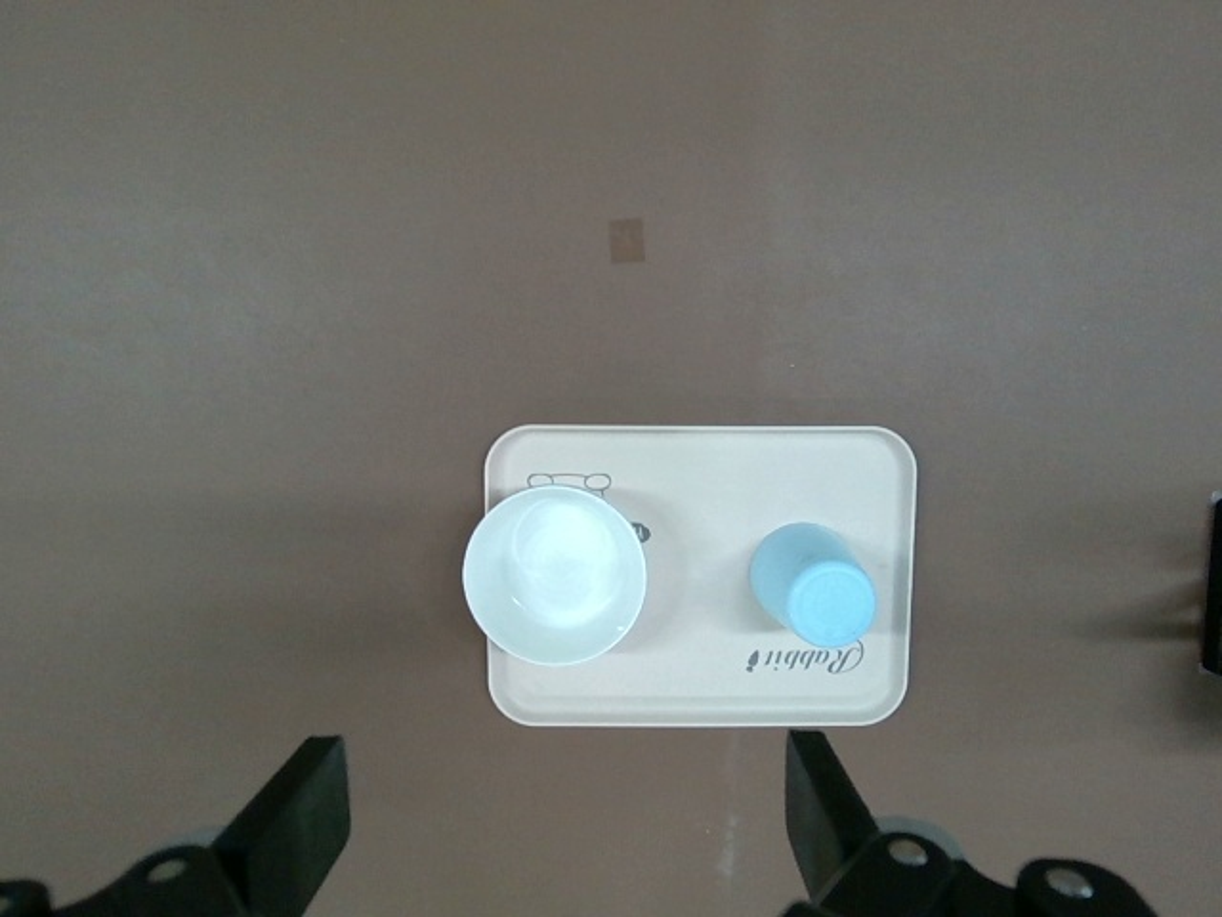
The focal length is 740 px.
Width of the light blue cup at pixel column 808, row 581 please.
about 6.2 cm
Please report the distance between the lens and the light blue cup at pixel column 808, row 581.
about 45.1 cm
